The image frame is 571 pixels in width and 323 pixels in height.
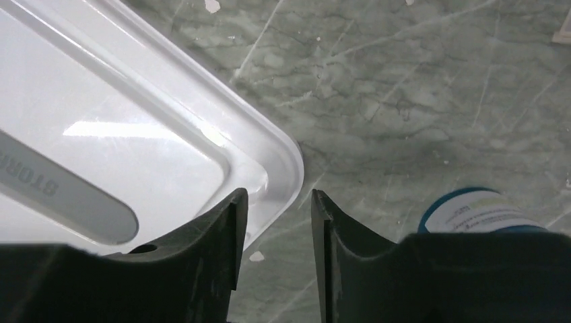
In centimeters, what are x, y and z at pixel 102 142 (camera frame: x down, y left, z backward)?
(-1.0, 11.1, -17.1)

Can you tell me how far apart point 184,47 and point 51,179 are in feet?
0.399

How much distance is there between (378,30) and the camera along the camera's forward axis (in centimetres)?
14.8

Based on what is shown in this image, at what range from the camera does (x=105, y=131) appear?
168mm

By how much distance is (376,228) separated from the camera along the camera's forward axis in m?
0.199

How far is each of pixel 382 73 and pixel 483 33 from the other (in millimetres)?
54

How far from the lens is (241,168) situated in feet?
0.587

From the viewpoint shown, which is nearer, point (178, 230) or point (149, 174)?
point (178, 230)

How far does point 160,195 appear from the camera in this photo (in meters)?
0.186

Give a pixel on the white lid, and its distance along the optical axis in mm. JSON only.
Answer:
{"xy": [135, 121], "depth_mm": 166}

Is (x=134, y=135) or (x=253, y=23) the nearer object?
(x=253, y=23)

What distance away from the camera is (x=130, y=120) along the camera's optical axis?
0.544 ft

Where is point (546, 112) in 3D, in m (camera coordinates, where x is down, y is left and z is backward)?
(-0.028, -0.148, -0.168)

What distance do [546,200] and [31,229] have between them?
0.346 meters

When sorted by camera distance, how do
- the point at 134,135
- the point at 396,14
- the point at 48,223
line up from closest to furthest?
the point at 396,14 → the point at 134,135 → the point at 48,223

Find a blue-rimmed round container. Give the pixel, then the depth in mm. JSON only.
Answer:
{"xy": [479, 212], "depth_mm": 165}

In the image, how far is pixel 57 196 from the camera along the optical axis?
0.185 m

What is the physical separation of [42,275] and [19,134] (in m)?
0.191

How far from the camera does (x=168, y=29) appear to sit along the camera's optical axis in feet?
0.482
